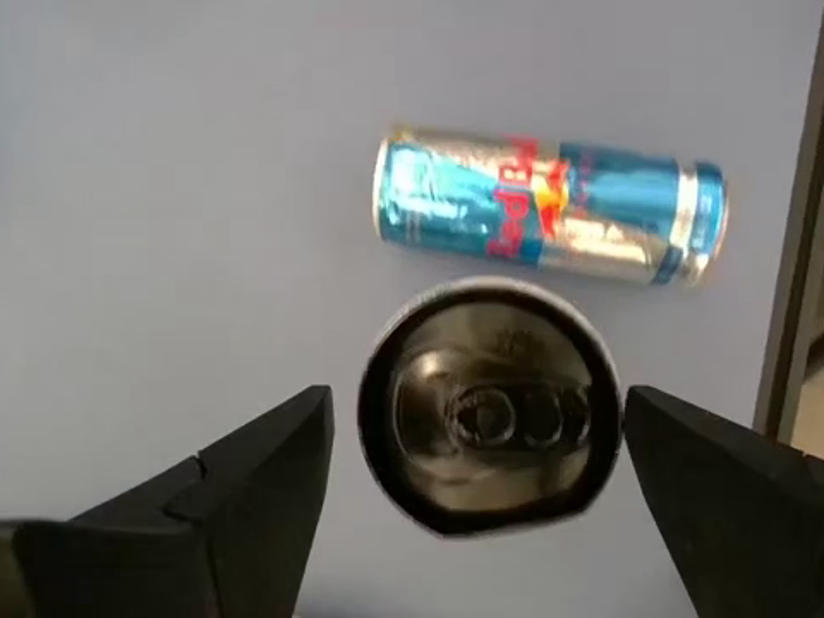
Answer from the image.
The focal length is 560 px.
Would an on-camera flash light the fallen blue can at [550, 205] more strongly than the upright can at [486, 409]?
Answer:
No
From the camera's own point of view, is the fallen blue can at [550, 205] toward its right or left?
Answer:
Right
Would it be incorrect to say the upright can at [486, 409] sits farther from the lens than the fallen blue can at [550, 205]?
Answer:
Yes
